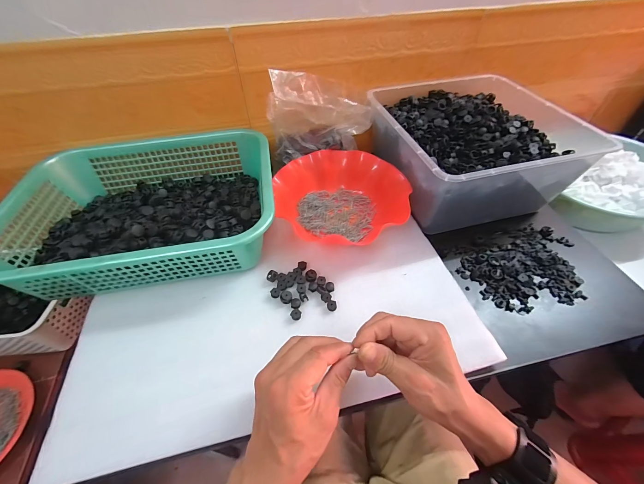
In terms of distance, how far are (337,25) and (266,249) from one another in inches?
15.43

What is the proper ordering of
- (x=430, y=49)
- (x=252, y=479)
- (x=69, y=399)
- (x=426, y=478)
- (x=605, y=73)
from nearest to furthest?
(x=252, y=479) < (x=69, y=399) < (x=426, y=478) < (x=430, y=49) < (x=605, y=73)

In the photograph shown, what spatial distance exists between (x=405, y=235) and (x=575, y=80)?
3.280ft

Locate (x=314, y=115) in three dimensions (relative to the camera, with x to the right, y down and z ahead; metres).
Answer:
(-0.014, -0.254, 0.560)

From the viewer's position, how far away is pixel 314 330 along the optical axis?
0.374 m

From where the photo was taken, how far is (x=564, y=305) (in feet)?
1.310

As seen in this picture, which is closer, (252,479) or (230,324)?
(252,479)

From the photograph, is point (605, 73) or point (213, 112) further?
point (605, 73)

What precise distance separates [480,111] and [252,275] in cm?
51.4

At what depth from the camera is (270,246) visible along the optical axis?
0.440 m

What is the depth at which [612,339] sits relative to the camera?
36.6 cm

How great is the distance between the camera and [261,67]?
483mm

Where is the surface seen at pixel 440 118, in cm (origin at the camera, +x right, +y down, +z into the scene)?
(22.5, -23.4, 53.1)

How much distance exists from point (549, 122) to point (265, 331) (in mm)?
597

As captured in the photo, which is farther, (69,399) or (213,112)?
(213,112)

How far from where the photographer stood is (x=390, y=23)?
47.6 cm

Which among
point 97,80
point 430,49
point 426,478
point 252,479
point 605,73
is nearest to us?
point 252,479

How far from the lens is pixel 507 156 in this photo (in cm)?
48.4

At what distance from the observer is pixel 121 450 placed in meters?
0.294

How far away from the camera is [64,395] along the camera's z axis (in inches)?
12.45

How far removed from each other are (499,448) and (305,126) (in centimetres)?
55.6

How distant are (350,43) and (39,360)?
0.846 m

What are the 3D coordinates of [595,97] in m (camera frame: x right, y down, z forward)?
(0.877, -0.464, 0.896)
